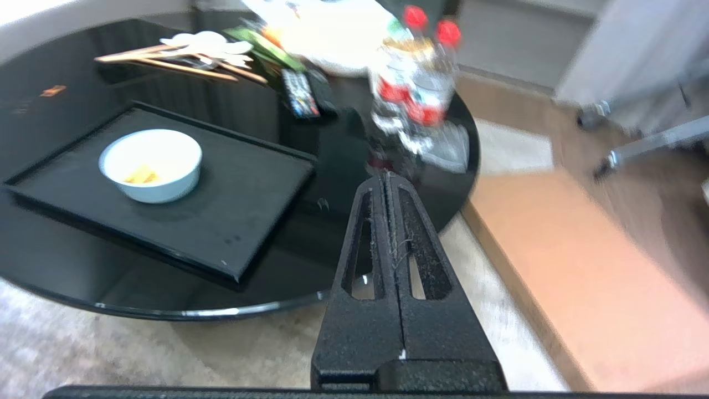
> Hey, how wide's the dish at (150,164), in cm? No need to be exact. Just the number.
13
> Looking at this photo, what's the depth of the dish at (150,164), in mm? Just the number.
513
